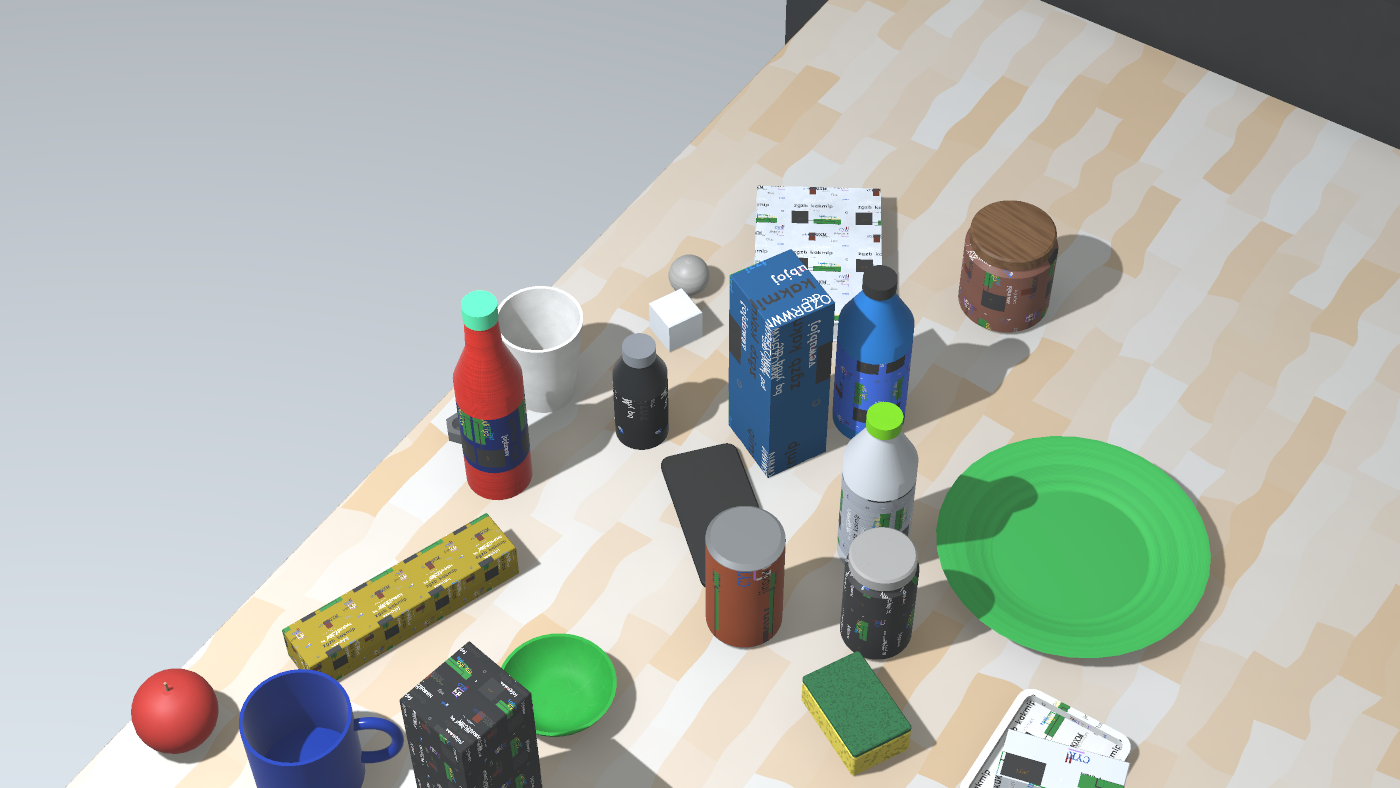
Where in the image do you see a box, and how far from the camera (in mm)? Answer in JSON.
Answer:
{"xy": [403, 600], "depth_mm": 1883}

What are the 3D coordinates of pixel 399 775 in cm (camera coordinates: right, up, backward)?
(-24.6, -31.2, -182.2)

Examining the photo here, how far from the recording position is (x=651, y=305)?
2.101m

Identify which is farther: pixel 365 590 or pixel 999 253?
pixel 999 253

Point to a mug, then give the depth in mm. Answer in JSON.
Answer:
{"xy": [306, 730], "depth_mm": 1845}

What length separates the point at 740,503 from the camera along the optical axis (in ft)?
6.518

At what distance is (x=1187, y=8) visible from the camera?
2.320m

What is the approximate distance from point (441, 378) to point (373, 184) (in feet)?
1.349

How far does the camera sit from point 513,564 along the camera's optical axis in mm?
1934

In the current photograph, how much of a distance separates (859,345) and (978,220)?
21.9 cm

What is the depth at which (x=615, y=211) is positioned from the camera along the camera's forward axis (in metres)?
3.379

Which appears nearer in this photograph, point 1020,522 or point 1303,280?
point 1020,522

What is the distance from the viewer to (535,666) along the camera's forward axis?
187.6 cm

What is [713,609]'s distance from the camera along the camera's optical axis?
1.872 metres

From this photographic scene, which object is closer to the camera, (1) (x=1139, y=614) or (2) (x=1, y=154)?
(1) (x=1139, y=614)

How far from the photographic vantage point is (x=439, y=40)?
3.628 meters

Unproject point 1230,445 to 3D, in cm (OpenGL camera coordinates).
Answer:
(48.5, -4.7, -203.7)

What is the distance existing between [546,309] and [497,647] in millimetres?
330

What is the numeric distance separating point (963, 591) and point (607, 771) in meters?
0.345
